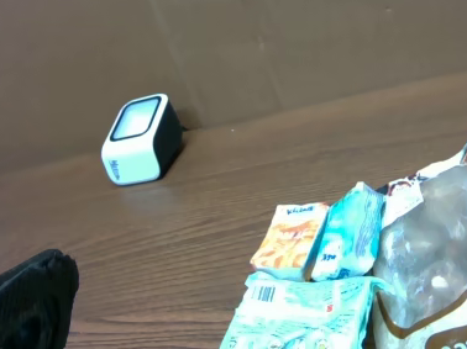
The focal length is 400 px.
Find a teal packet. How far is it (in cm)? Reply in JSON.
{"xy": [352, 229], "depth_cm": 30.5}
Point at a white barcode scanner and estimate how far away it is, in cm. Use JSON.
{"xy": [141, 149], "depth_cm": 55.1}
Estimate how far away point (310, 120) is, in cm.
58.8
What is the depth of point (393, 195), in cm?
33.7
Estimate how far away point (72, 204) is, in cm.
59.2
